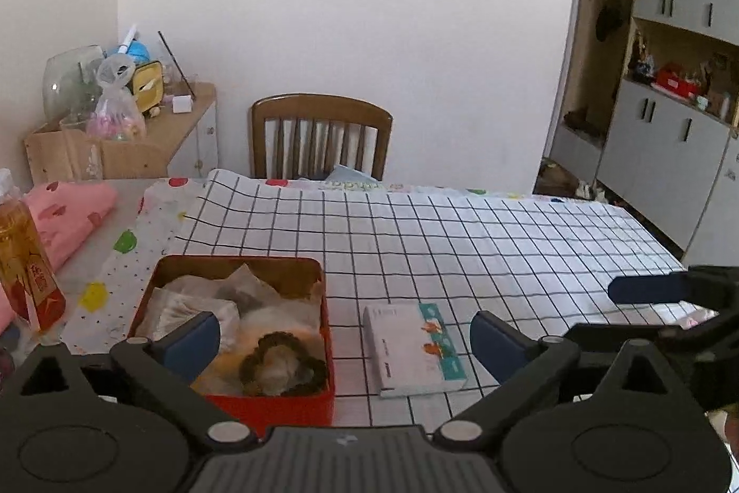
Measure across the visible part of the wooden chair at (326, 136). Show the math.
True size ≈ 45.2 cm
Endpoints: (249, 136), (390, 137)
Apparent size = √((390 − 249)² + (137 − 136)²) = 141 px
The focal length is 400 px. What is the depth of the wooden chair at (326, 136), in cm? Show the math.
Depth = focal length × true size ÷ apparent size = 400 × 45.2 ÷ 141 = 128.2 cm
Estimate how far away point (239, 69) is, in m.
1.200
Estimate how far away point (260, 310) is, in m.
0.375
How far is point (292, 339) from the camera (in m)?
0.325
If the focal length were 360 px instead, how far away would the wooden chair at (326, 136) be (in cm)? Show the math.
Depth = focal length × true size ÷ apparent size = 360 × 45.2 ÷ 141 = 115.4 cm
